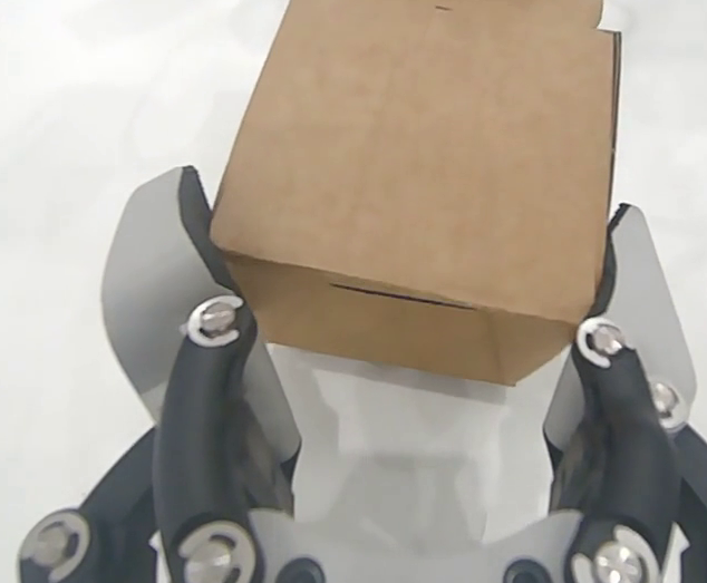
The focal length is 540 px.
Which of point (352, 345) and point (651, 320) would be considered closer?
point (651, 320)

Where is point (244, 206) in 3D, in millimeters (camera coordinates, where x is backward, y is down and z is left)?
(-107, -17, 21)

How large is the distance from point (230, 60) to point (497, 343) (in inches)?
7.94

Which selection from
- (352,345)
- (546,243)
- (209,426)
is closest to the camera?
(209,426)

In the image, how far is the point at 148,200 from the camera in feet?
0.348

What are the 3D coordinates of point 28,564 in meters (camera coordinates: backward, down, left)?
(-0.079, 0.036, 0.043)

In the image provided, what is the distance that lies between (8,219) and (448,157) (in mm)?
184

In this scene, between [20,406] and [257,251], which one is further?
[20,406]

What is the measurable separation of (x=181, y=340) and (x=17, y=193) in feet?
0.555

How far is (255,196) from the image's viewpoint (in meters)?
0.107

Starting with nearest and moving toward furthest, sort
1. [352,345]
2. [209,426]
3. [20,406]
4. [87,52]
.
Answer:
[209,426] < [352,345] < [20,406] < [87,52]

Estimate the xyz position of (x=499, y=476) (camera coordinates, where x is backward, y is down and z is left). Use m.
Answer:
(-0.165, 0.055, -0.044)

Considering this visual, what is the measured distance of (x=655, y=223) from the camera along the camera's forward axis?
8.13 inches

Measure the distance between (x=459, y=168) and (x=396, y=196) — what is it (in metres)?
0.015

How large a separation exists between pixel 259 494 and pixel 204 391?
0.017 meters

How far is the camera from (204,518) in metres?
0.071

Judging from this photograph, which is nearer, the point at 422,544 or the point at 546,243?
the point at 546,243

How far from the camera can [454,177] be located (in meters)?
0.107

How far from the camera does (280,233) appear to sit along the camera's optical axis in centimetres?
10.4

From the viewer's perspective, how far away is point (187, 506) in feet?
0.236

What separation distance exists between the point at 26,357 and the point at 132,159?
0.278ft

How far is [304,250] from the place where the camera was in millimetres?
103

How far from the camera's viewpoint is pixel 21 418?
7.07 inches
